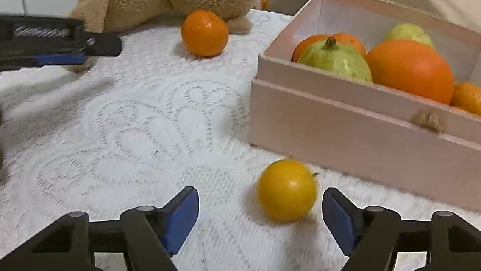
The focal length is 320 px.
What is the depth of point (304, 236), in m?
0.163
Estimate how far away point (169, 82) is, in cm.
26.9
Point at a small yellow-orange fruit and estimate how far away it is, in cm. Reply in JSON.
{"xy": [286, 190], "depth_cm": 15.4}
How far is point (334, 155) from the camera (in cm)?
19.4
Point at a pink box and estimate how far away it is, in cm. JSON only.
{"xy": [391, 130], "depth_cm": 16.7}
